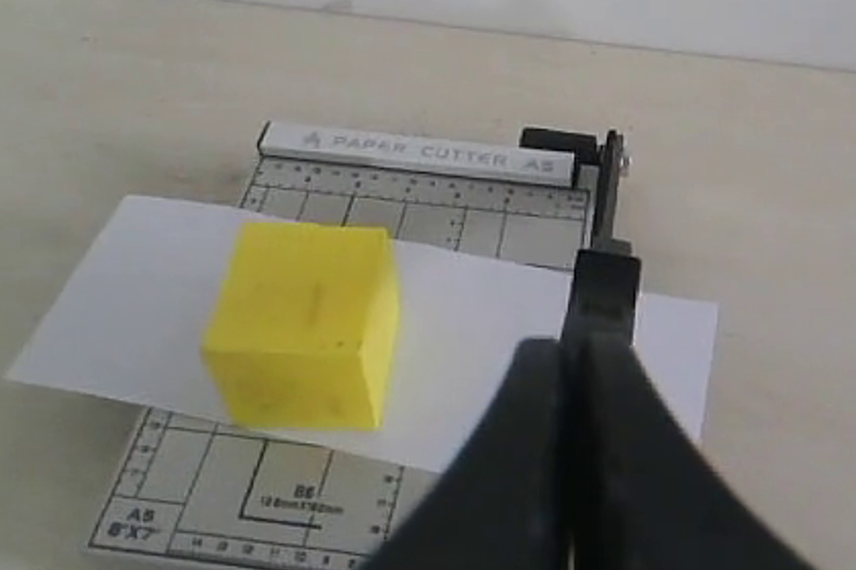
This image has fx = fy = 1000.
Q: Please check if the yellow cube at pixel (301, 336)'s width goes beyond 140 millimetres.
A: no
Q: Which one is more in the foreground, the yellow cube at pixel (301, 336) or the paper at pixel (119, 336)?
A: the yellow cube
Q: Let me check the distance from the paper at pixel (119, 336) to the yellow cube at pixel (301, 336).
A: 12.1 centimetres
